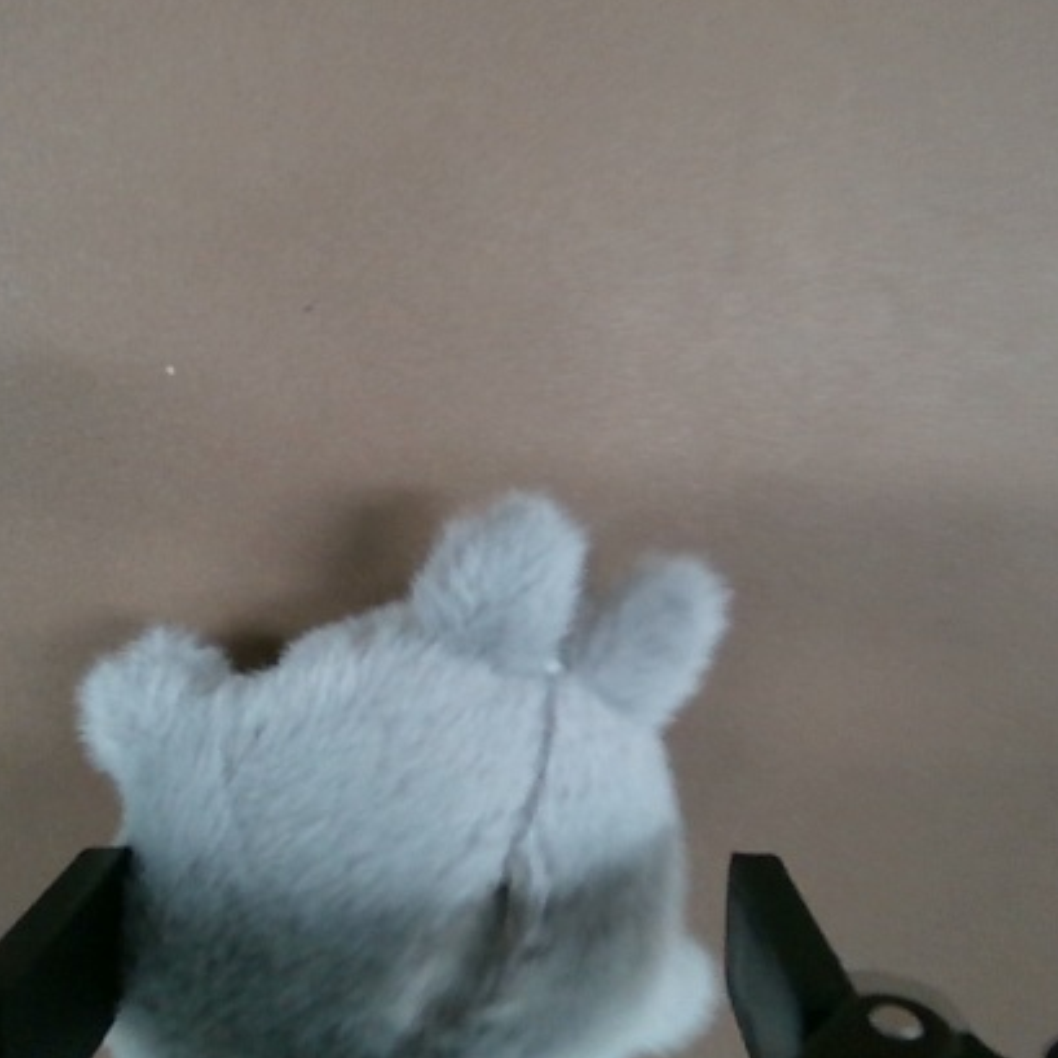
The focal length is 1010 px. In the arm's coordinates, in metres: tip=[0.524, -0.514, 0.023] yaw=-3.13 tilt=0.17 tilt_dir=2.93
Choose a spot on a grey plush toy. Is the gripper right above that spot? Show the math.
Grey plush toy: pixel (407, 893)
Spot straight below the gripper: (431, 910)
Offset right in the picture: about -0.006 m
Offset up in the picture: about 0.019 m
Picture right, in the arm's axes = (cos(yaw), sin(yaw)) = (cos(-3.13), sin(-3.13)) = (-1.000, -0.012)
Picture up, in the arm's axes = (-sin(yaw), cos(yaw)) = (0.012, -1.000)
Move = offset right * picture right + offset up * picture up = -0.006 * (-1.000, -0.012) + 0.019 * (0.012, -1.000) = (0.006, -0.019) m
Target = tip + move = (0.524, -0.514) + (0.006, -0.019) = (0.530, -0.533) m
Distance to move = sqrt(0.006^2 + (-0.019)^2) = 0.01992 m
Lined up (within 0.02 m)? 0.01992 < 0.02, so yes
